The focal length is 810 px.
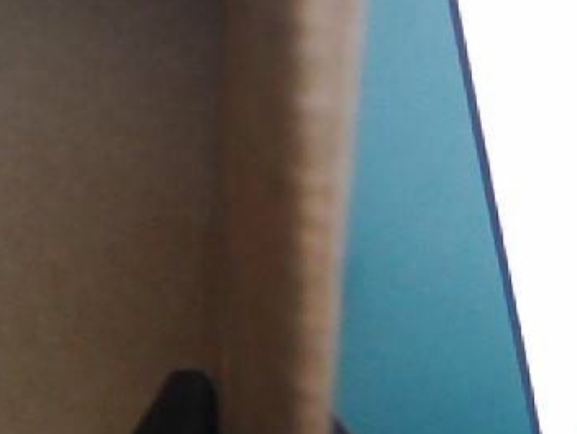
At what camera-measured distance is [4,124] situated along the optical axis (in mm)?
150

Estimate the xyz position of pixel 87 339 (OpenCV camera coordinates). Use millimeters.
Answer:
(-40, 24, 159)

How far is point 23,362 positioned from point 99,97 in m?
0.054

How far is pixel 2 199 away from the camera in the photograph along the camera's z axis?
5.98 inches

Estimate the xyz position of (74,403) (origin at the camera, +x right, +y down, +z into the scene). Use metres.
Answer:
(-0.043, 0.037, 0.160)

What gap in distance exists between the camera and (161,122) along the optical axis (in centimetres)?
15.4

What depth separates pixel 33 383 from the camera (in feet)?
0.521

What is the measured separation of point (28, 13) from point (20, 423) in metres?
0.080

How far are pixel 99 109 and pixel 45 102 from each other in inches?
0.40

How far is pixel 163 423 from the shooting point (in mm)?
99

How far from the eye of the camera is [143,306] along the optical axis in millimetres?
159

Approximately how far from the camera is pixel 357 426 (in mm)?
199

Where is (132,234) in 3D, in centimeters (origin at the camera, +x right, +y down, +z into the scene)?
(-3.1, 0.3, 15.7)

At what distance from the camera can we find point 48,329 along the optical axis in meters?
0.158

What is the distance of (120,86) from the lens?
15.2cm
